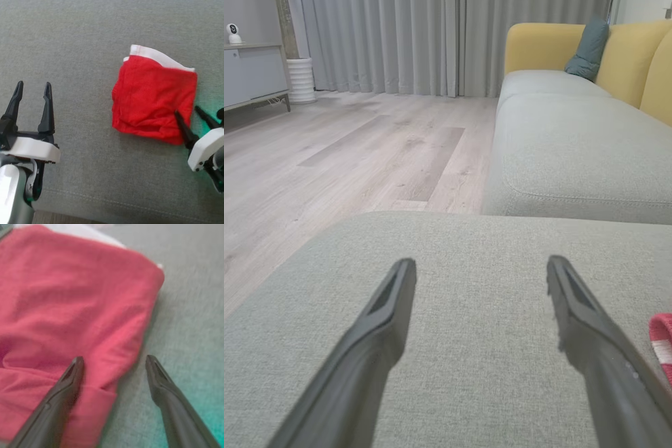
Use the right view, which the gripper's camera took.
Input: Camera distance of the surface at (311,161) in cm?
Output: About 176.0 cm from the camera.
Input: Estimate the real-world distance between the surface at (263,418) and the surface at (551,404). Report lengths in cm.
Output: Close to 18.3 cm.
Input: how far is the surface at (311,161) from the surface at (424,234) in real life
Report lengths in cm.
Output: Roughly 154.5 cm in a straight line.
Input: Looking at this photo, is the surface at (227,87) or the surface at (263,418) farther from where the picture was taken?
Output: The surface at (227,87) is further away.
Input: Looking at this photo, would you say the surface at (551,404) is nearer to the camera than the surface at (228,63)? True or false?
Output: True
